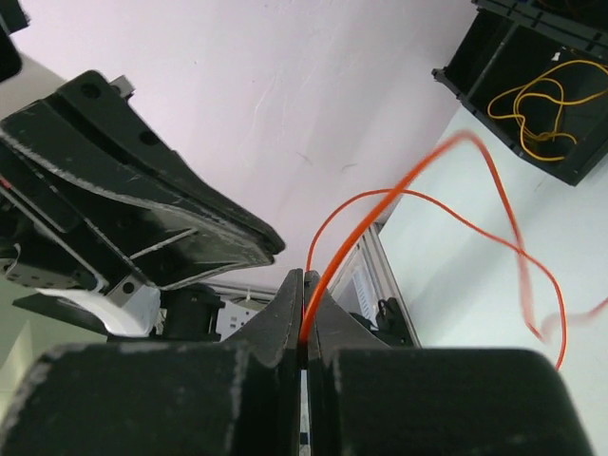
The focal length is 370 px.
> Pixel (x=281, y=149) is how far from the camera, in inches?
28.5 inches
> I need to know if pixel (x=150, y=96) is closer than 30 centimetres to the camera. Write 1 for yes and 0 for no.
0
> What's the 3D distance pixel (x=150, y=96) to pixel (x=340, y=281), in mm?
605 millimetres
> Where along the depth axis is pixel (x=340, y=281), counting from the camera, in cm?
96.3 centimetres
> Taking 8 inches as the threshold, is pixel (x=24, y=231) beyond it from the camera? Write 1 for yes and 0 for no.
1
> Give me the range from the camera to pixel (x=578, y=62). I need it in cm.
44.4 centimetres
